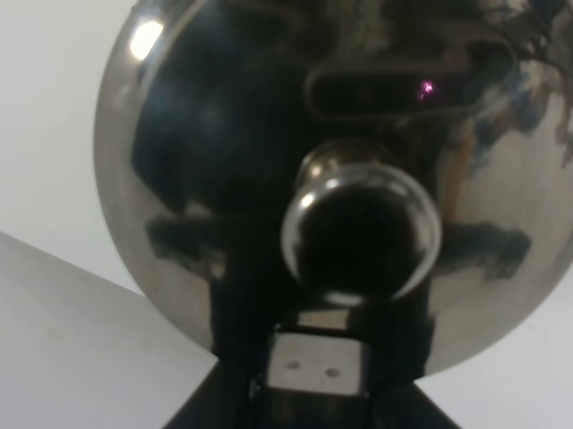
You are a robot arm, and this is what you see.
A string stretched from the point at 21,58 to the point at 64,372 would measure 24.7 cm.
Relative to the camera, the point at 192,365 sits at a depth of 44.3 cm.
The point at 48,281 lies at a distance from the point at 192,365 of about 13.2 cm.
